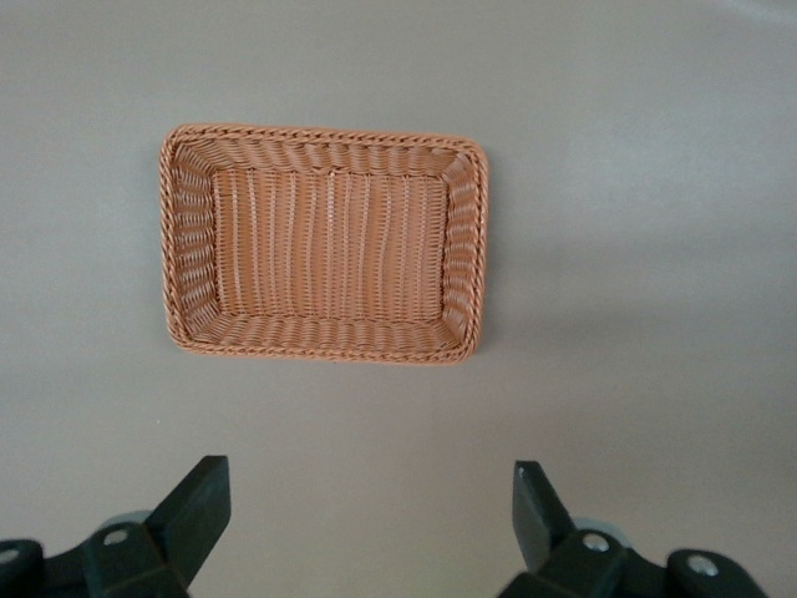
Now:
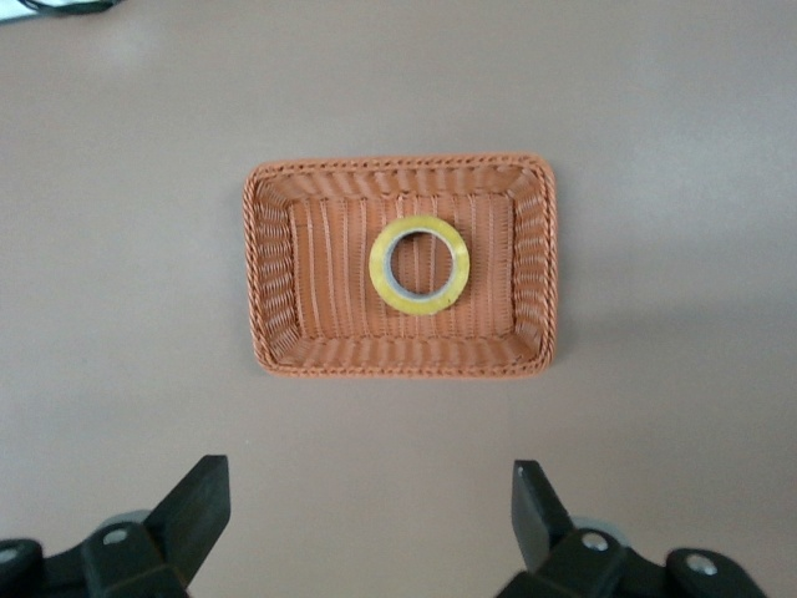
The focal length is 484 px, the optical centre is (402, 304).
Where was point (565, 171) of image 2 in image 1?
[501, 160]
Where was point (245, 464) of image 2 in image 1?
[157, 445]
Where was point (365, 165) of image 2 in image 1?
[294, 135]
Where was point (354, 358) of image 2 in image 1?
[275, 337]
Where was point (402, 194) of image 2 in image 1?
[334, 170]
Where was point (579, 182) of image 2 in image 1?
[514, 172]
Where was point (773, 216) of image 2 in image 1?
[691, 220]
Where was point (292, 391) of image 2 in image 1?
[208, 369]
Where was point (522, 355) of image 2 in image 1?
[447, 342]
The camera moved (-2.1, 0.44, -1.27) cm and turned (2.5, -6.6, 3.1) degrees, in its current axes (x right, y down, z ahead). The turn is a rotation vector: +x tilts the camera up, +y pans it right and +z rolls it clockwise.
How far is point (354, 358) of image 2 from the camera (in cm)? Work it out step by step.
Same point in image 1: (275, 337)
Lens distortion: small
With the camera's turn undone = (275, 337) rotated by (-2.5, 6.6, -3.1) degrees = (335, 363)
Parallax in x = 335 − 354 = -19 px
Pixels from centre = 335 − 402 = -67 px
Depth = (focal length × move right − pixels from centre × move ahead) ÷ parallax = (484 × (-2.1) − (-67) × (-1.27)) ÷ (-19) = (-1016.4 − 85.09) ÷ (-19) = -1101.49 ÷ (-19) = 58.0 cm
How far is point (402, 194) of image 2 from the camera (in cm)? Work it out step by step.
Same point in image 1: (334, 170)
Lens distortion: small
With the camera's turn undone = (334, 170) rotated by (-2.5, 6.6, -3.1) degrees = (384, 196)
Parallax in x = 384 − 402 = -18 px
Pixels from centre = 384 − 402 = -18 px
Depth = (focal length × move right − pixels from centre × move ahead) ÷ parallax = (484 × (-2.1) − (-18) × (-1.27)) ÷ (-18) = (-1016.4 − 22.86) ÷ (-18) = -1039.26 ÷ (-18) = 57.7 cm
